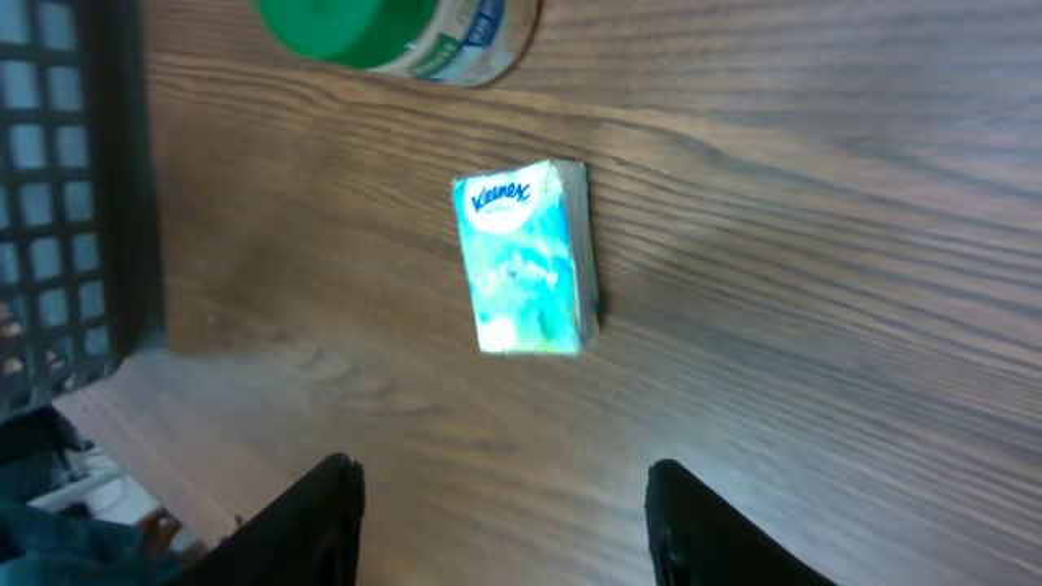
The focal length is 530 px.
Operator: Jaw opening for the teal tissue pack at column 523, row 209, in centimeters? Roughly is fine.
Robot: Close to 5 centimeters.
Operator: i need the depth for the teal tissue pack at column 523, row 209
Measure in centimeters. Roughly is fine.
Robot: 20 centimeters or so.
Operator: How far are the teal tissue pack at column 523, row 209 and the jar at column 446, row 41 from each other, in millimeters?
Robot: They're about 64 millimeters apart.
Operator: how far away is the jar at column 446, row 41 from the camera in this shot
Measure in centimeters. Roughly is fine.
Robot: The camera is 18 centimeters from the jar at column 446, row 41.
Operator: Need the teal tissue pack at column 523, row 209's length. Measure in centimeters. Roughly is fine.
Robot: close to 7 centimeters
